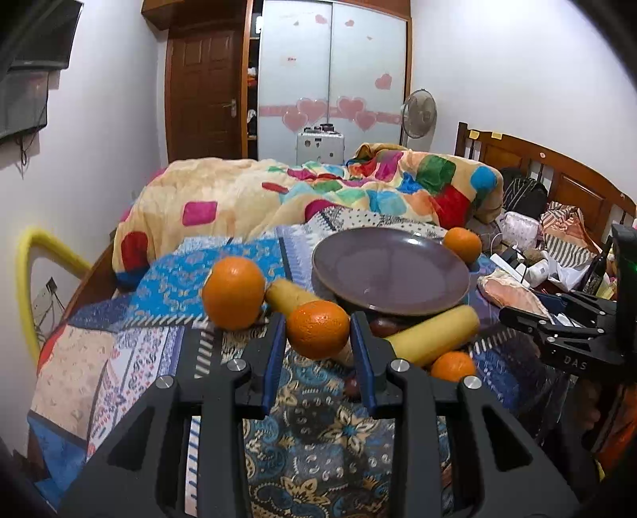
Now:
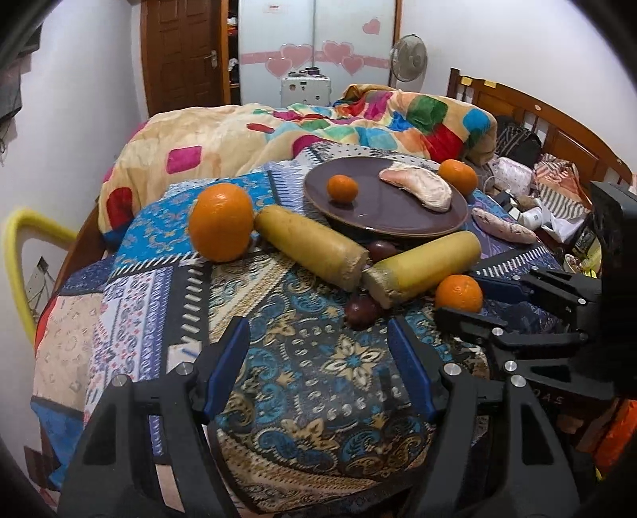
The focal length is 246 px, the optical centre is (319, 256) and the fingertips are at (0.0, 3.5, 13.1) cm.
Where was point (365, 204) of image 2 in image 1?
[370, 279]
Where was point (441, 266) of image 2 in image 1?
[439, 344]
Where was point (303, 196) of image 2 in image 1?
[312, 268]
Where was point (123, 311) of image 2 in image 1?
[135, 362]
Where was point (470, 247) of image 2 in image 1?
[468, 323]
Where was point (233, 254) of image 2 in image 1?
[243, 324]
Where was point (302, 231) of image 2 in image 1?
[308, 309]
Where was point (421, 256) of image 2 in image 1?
[419, 334]
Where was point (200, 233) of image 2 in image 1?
[213, 302]
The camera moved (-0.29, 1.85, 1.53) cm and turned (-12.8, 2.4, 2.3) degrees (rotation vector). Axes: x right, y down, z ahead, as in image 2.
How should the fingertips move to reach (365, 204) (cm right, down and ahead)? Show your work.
Match in image 1: (370, 279)
Lens distortion: too large to triangulate
Estimated depth ≈ 26.6 cm
Right of the camera ≈ 5.1 cm
Down from the camera ≈ -5.9 cm
From the fingertips = (right, down, depth) − fingertips = (5.1, -5.9, 26.6) − (0.0, 3.5, 13.1) = (5.1, -9.4, 13.5) cm
Is that point where the fingertips would close? no
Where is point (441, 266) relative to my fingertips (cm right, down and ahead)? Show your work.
Match in image 1: (439, 344)
Lens distortion: too large to triangulate
Estimated depth ≈ 16.4 cm
Right of the camera ≈ 9.0 cm
Down from the camera ≈ 0.7 cm
From the fingertips = (right, down, depth) − fingertips = (9.0, 0.7, 16.4) − (0.0, 3.5, 13.1) = (9.0, -2.8, 3.3) cm
Is that point where the fingertips would close? no
